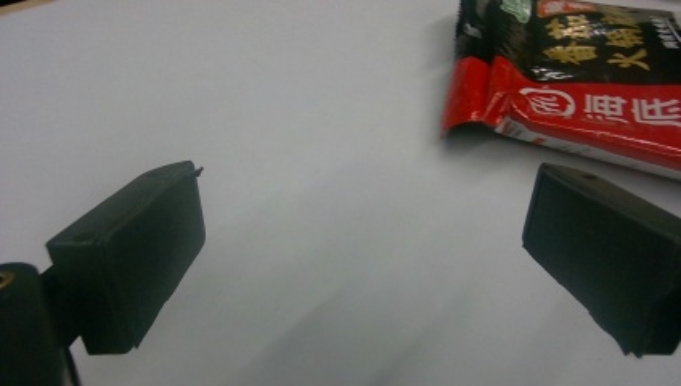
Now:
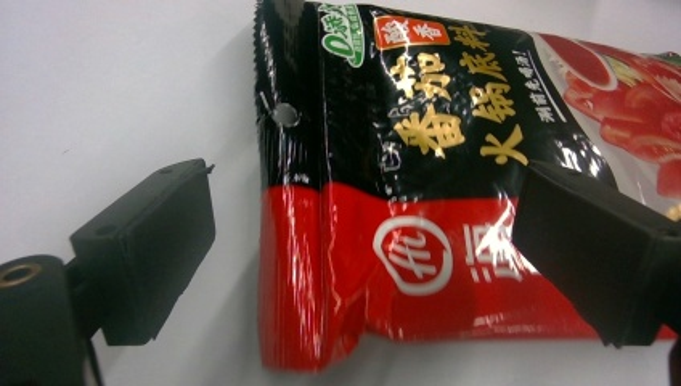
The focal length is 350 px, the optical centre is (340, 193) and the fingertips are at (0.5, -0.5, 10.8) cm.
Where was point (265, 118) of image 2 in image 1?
[461, 34]
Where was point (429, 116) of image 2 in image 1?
[571, 46]
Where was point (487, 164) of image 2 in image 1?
[612, 67]
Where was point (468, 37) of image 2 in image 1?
[612, 10]
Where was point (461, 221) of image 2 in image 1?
[586, 93]
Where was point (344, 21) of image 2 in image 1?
[517, 1]
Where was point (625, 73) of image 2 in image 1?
out of view
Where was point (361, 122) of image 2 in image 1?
[520, 45]
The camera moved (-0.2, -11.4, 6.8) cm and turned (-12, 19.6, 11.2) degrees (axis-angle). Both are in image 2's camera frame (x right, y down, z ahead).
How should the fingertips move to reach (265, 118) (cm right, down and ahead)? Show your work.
In image 1: (461, 34)
Lens distortion: small
Corrected for the turn = (461, 34) rotated by (12, -19.6, -11.2) degrees = (301, -67)
Parallax in y = -67 - 118 = -185 px
Pixels from centre = -67 - 193 = -260 px
Depth = (focal length * move down - pixels from centre * move ahead) / parallax = (350 * (-11.4) - (-260) * 6.8) / (-185) = (-3990 - (-1768)) / (-185) = -2222 / (-185) = 12.0 cm
Right of the camera = (x - centre x) * depth / focal length = (265 - 340) * 12.0 / 350 = -2.6 cm
Down from the camera = (y - centre y) * depth / focal length = (118 - 193) * 12.0 / 350 = -2.6 cm
From the fingertips = (right, down, depth) - fingertips = (-2.6, -2.6, 12.0) - (0.5, -0.5, 10.8) = (-3.1, -2.1, 1.2) cm
Between the fingers? no
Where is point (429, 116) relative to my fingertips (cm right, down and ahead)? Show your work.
In image 1: (571, 46)
Lens distortion: small
Corrected for the turn = (571, 46) rotated by (12, -19.6, -11.2) degrees = (406, -53)
Parallax in y = -53 - 116 = -169 px
Pixels from centre = -53 - 193 = -246 px
Depth = (focal length * move down - pixels from centre * move ahead) / parallax = (350 * (-11.4) - (-246) * 6.8) / (-169) = (-3990 - (-1672.8)) / (-169) = -2317.2 / (-169) = 13.7 cm
Right of the camera = (x - centre x) * depth / focal length = (429 - 340) * 13.7 / 350 = 3.5 cm
Down from the camera = (y - centre y) * depth / focal length = (116 - 193) * 13.7 / 350 = -3.0 cm
From the fingertips = (right, down, depth) - fingertips = (3.5, -3.0, 13.7) - (0.5, -0.5, 10.8) = (3.0, -2.5, 2.9) cm
Between the fingers? no
